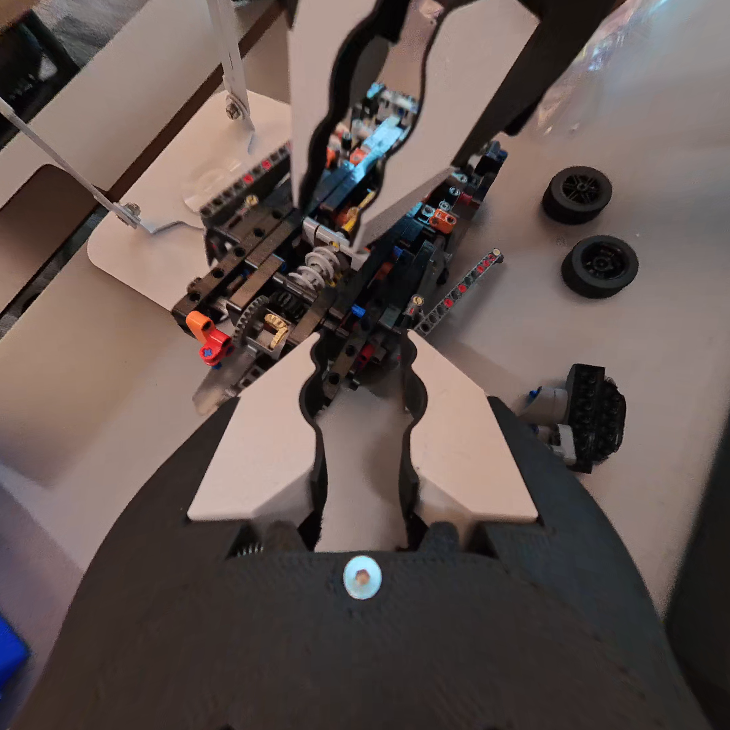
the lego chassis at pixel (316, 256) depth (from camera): 6.3 inches
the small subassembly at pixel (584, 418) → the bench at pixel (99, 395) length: 13.5 inches
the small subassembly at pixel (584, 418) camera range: 7.2 inches
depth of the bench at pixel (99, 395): 9.4 inches
